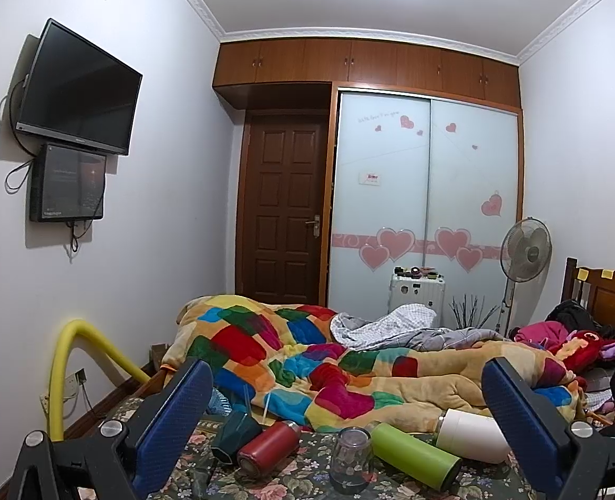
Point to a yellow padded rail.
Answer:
[58, 369]

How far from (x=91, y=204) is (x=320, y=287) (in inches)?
68.19

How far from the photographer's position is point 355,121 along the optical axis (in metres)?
2.374

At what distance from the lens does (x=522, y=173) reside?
7.128 feet

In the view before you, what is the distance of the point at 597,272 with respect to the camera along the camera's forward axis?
116.7 cm

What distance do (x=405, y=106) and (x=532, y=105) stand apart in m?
1.066

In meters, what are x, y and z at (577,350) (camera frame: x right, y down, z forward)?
(1.040, 0.383, 0.886)

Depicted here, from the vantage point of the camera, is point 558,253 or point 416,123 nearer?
point 558,253

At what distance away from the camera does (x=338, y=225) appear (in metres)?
2.460

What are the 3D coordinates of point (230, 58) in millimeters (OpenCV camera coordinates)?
(-717, -1664, 2418)

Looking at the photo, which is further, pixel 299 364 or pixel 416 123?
pixel 416 123

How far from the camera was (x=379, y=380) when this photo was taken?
0.918 meters

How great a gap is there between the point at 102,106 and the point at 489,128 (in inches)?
104.05

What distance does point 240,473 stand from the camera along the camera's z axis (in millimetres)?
448

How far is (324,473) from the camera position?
451 millimetres

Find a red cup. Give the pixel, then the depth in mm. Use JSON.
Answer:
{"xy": [268, 448], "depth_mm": 461}

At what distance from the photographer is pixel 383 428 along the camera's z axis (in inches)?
19.32

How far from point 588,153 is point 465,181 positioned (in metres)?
1.058

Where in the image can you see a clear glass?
[349,458]

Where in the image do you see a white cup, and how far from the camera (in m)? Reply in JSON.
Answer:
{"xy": [473, 437], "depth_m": 0.427}

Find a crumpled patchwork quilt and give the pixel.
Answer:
(347, 361)

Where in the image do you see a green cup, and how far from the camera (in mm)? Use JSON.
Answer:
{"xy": [415, 456], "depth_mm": 420}

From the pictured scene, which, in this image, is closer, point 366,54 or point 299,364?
point 299,364
